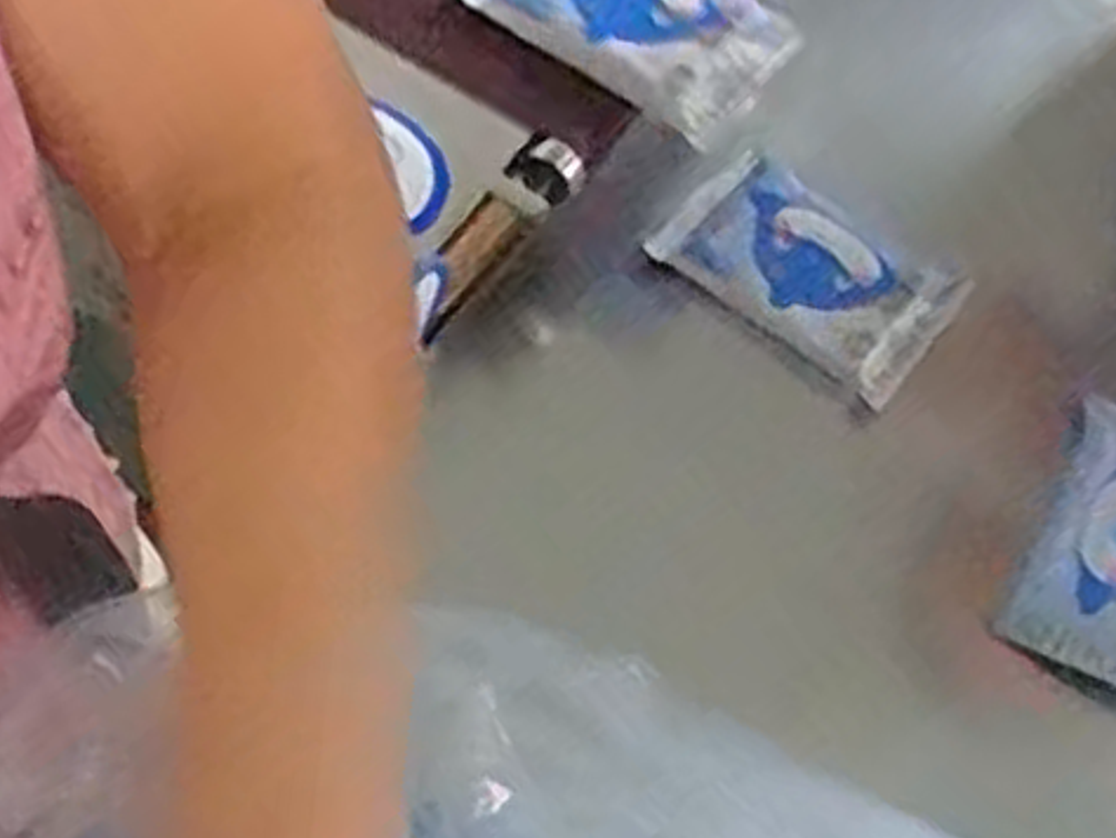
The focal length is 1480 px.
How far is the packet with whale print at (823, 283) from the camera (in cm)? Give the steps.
Endpoints: (691, 187), (925, 355)
Real size ≈ 14.1 cm
Size in the image = sqrt((925 - 691)^2 + (355 - 187)^2) = 288 px
Depth = focal length * real size / size in the image = 1480 * 14.1 / 288 = 72.5 cm
